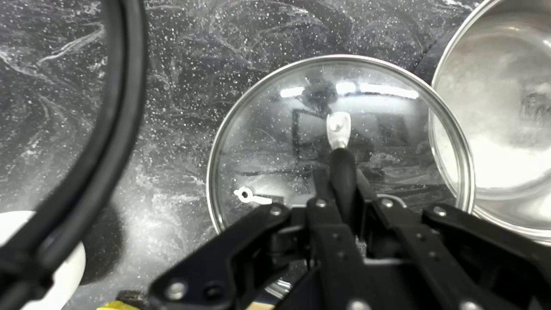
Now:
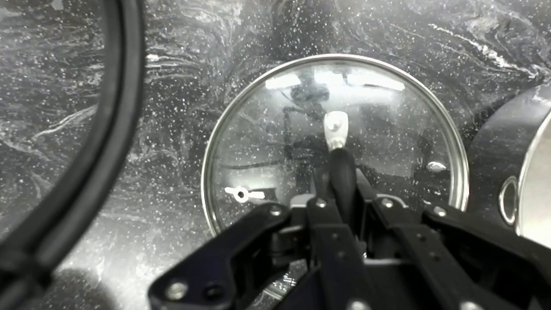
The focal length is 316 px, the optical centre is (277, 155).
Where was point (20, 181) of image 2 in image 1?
[29, 102]
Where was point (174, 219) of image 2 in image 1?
[167, 136]
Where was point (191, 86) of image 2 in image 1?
[179, 16]
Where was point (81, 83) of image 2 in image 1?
[78, 12]
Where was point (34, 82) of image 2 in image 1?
[34, 11]
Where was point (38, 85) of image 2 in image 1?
[39, 14]
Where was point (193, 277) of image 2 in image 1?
on the gripper
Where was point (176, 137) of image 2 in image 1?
[167, 64]
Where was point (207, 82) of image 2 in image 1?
[194, 13]
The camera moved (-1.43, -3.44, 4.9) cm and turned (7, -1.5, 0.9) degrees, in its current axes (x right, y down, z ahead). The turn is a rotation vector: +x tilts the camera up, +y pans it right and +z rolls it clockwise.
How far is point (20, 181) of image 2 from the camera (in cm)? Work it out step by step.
In image 1: (29, 102)
Lens distortion: small
With the camera's turn undone = (29, 102) rotated by (-7, 1.5, -0.9) degrees = (44, 145)
Parallax in y = 145 − 181 = -36 px
Pixels from centre = 145 − 155 = -10 px
Depth = (focal length × move down − pixels from centre × move ahead) ÷ parallax = (316 × (-3.44) − (-10) × 4.9) ÷ (-36) = (-1087.04 − (-49)) ÷ (-36) = -1038.04 ÷ (-36) = 28.8 cm
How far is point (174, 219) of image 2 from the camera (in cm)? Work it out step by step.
In image 1: (167, 136)
Lens distortion: small
With the camera's turn undone = (167, 136) rotated by (-7, 1.5, -0.9) degrees = (176, 176)
Parallax in y = 176 − 219 = -43 px
Pixels from centre = 176 − 155 = 21 px
Depth = (focal length × move down − pixels from centre × move ahead) ÷ parallax = (316 × (-3.44) − 21 × 4.9) ÷ (-43) = (-1087.04 − 102.9) ÷ (-43) = -1189.94 ÷ (-43) = 27.7 cm
